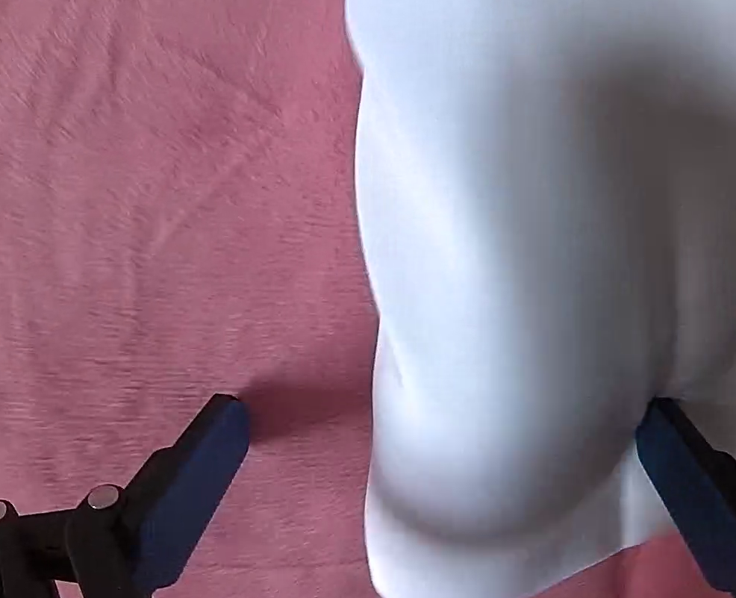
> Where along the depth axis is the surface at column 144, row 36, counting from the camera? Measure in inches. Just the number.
3.8
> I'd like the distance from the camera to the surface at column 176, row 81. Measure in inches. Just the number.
4.0
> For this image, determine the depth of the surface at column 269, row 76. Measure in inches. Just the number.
4.3
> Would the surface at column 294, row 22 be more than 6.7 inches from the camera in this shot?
no
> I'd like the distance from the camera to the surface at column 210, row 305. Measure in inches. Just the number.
4.7
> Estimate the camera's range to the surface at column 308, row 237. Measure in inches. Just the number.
4.8
